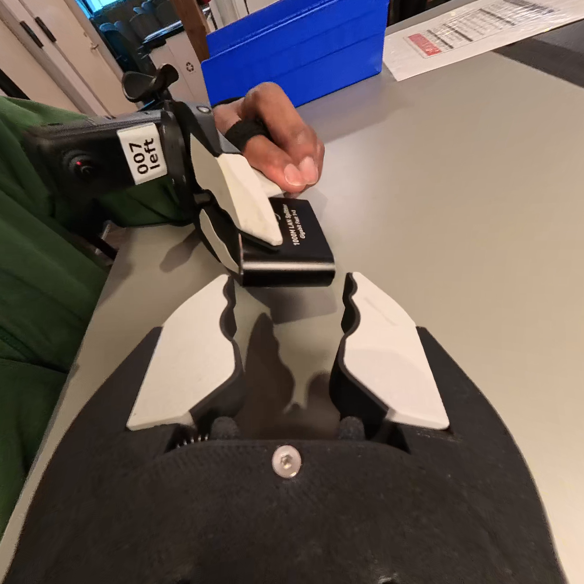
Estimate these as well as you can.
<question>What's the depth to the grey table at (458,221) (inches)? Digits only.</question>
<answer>8.2</answer>
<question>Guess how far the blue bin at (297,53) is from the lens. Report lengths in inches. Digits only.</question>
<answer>14.3</answer>
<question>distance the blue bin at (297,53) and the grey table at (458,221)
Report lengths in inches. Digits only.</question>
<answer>14.0</answer>
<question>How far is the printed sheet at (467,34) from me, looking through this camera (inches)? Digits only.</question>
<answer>15.4</answer>
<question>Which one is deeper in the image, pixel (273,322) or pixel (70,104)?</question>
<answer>pixel (70,104)</answer>
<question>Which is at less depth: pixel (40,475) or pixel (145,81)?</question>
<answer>pixel (40,475)</answer>
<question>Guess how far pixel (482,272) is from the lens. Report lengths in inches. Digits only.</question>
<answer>7.1</answer>
